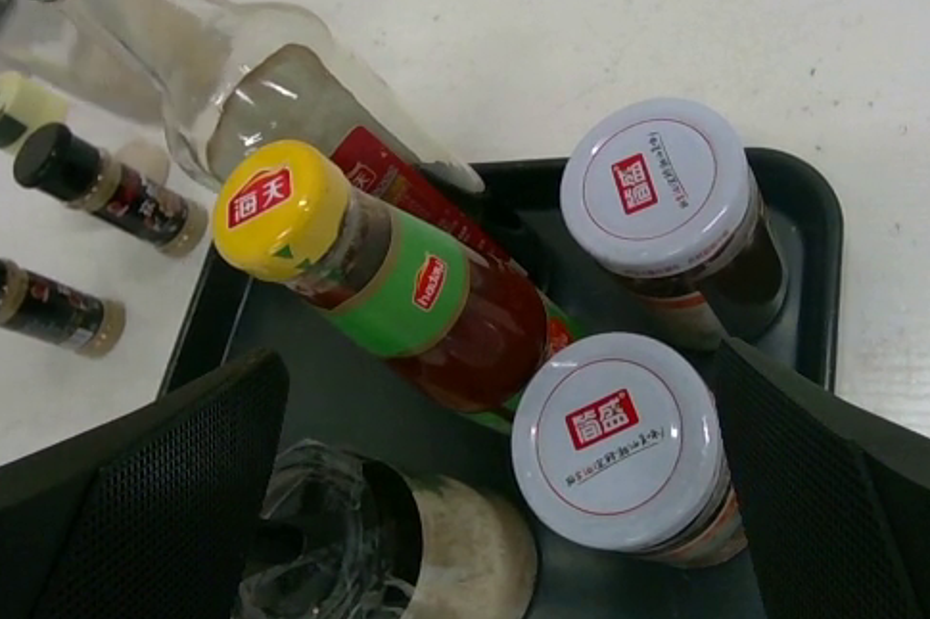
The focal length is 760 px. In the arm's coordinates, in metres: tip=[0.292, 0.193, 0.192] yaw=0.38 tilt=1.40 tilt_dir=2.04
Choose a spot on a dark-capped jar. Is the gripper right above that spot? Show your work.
Dark-capped jar: at (98, 192)
Going straight down, the gripper lands at: (631, 450)
Offset right in the image ≈ -0.309 m
Offset up in the image ≈ 0.188 m
Image right, in the arm's axes = (cos(yaw), sin(yaw)) = (cos(0.38), sin(0.38)) = (0.929, 0.371)
Image up, in the arm's axes = (-sin(yaw), cos(yaw)) = (-0.371, 0.929)
Move = offset right · image right + offset up · image up = -0.309 · (0.929, 0.371) + 0.188 · (-0.371, 0.929) = (-0.357, 0.060) m
Target = tip + move = (0.292, 0.193) + (-0.357, 0.060) = (-0.065, 0.253) m
Distance to move = √((-0.357)² + 0.060²) = 0.362 m
Lined up (within 0.02 m)? 0.362 ≥ 0.02, so no
